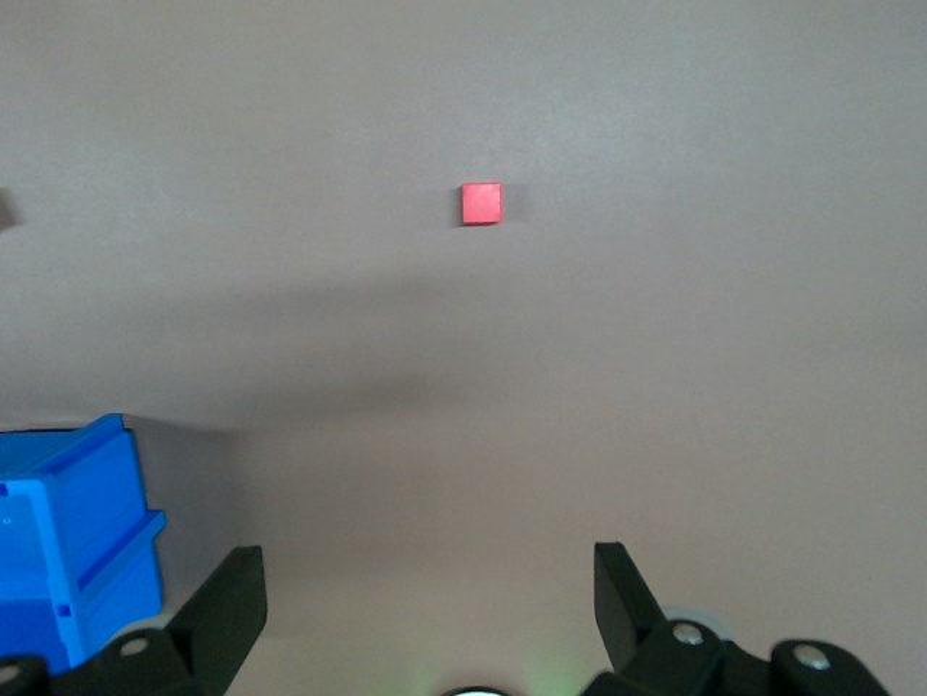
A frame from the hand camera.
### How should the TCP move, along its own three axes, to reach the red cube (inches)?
1.1 in right / 6.0 in up / 14.3 in forward

